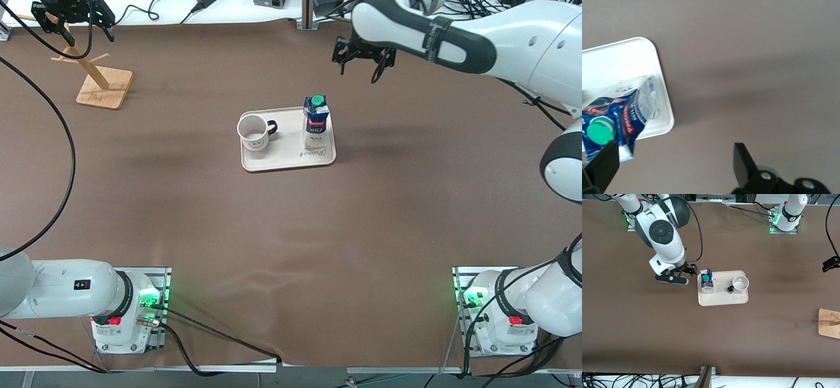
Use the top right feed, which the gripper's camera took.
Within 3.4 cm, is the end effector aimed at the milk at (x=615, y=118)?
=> no
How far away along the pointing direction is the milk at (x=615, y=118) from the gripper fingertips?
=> 0.078 m
